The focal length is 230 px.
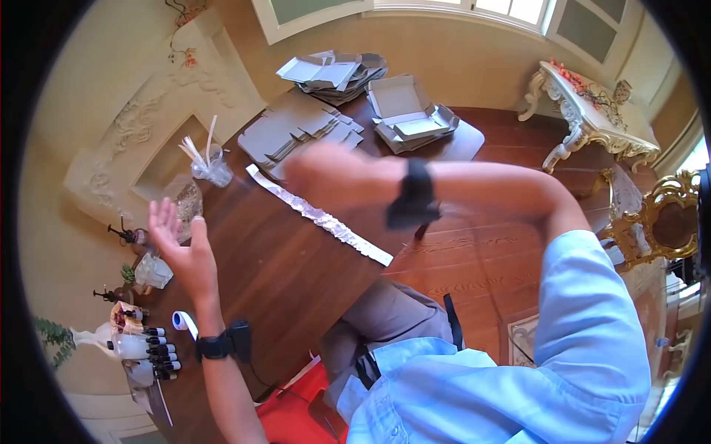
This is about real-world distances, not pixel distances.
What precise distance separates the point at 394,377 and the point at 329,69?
0.779 metres

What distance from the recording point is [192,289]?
0.222 metres

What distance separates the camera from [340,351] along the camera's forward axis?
486mm

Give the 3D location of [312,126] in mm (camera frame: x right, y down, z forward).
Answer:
(-133, -226, 515)

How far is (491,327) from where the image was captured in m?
1.011

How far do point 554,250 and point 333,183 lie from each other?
0.258 meters

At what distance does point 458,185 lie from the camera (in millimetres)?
226

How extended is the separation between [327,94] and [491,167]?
497mm

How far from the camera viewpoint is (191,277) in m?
0.221

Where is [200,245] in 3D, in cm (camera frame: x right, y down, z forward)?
(-21.4, 3.3, 23.5)

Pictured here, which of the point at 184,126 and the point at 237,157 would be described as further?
the point at 184,126

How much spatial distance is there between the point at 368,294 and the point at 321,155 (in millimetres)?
345

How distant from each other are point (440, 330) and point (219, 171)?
2.128ft

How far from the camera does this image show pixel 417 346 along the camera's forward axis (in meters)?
0.415

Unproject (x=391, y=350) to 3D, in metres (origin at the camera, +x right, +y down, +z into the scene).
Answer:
(0.052, 0.275, 0.418)

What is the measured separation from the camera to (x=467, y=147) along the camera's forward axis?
0.495m

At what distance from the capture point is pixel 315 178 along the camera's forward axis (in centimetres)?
25.9

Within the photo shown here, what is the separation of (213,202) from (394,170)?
514 mm

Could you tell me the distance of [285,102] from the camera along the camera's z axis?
0.573m
